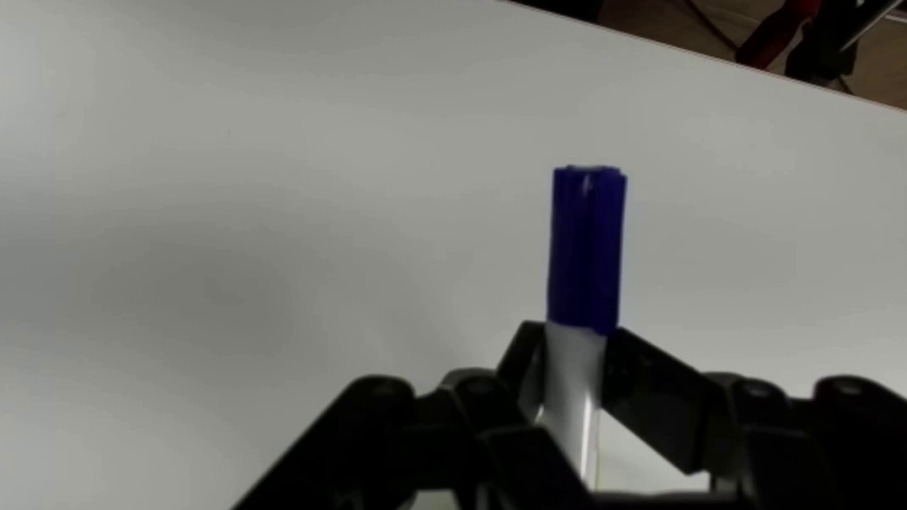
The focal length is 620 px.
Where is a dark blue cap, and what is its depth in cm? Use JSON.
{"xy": [589, 186], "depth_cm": 15.1}
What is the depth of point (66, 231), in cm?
30.7
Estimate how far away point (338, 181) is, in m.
0.32
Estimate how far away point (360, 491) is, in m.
0.11
